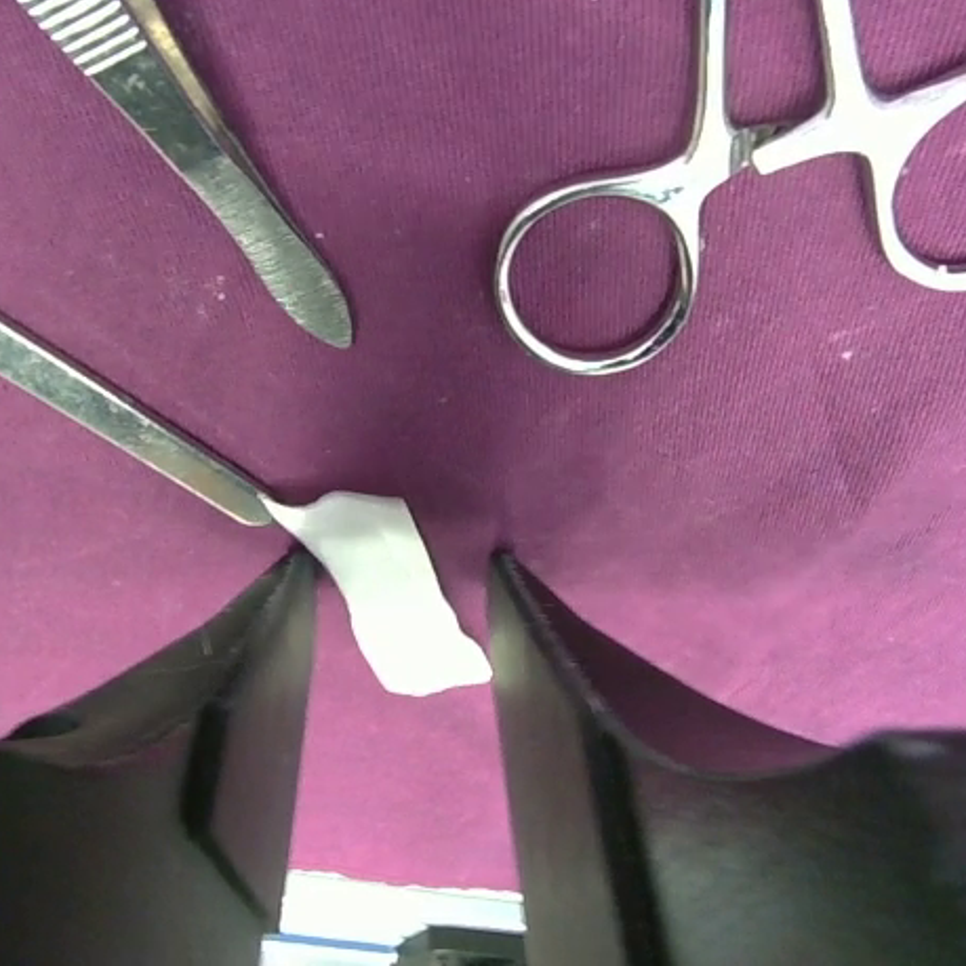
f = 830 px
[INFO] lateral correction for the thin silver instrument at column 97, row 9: left
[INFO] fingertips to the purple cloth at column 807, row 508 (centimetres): 6.9
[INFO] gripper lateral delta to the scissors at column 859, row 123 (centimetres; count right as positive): 4.6
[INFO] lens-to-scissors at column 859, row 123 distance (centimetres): 8.1
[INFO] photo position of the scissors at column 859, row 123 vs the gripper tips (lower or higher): higher
